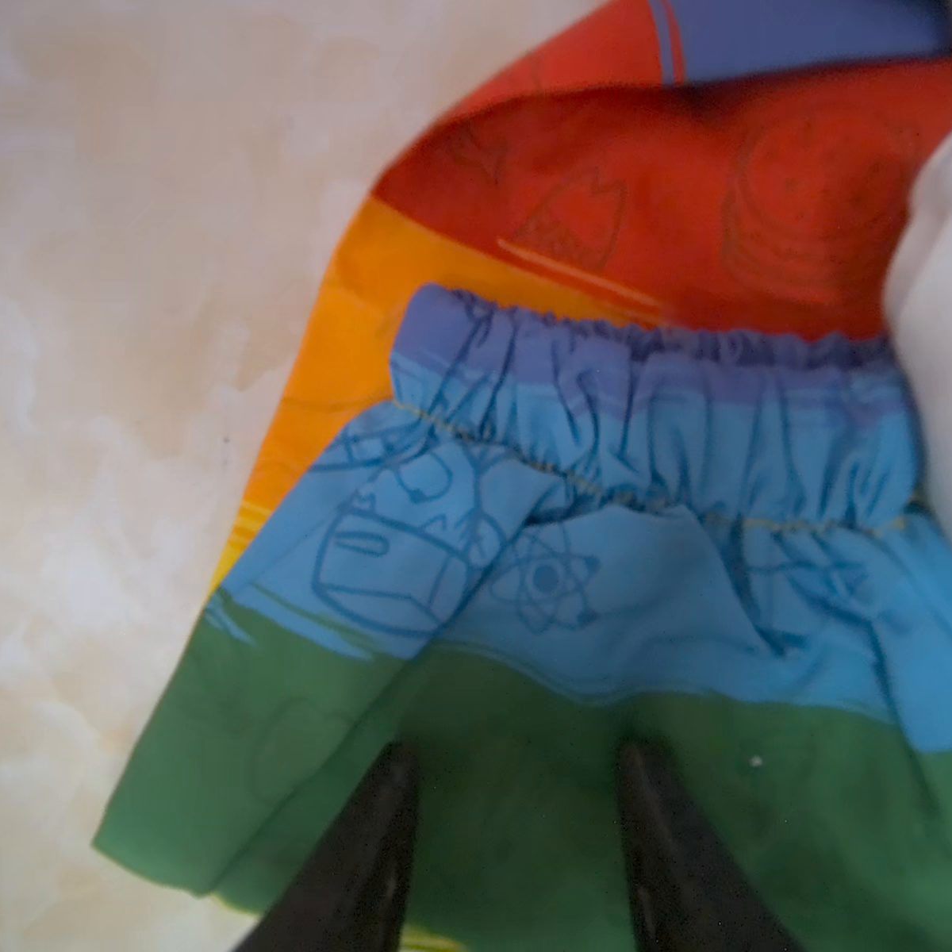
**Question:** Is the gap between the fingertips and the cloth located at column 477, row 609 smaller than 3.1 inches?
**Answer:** yes

